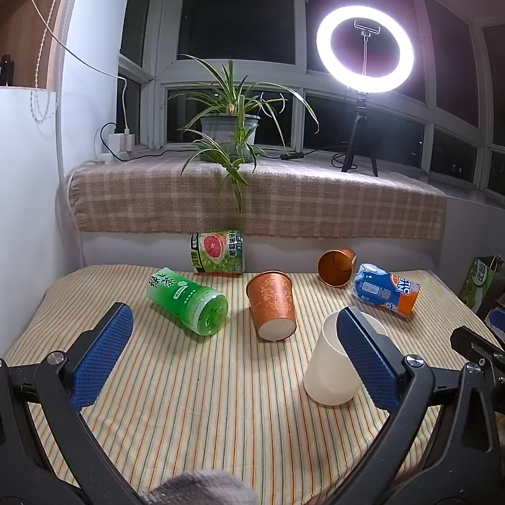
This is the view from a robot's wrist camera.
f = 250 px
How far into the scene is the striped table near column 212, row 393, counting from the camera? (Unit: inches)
9.3 in
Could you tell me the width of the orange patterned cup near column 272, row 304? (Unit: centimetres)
6.0 cm
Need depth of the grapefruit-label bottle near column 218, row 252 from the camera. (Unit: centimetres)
43.6 cm
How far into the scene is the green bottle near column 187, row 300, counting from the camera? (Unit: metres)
0.307 m
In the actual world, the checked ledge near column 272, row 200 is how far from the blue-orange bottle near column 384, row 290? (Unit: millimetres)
265 mm
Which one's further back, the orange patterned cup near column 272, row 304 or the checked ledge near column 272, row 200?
the checked ledge
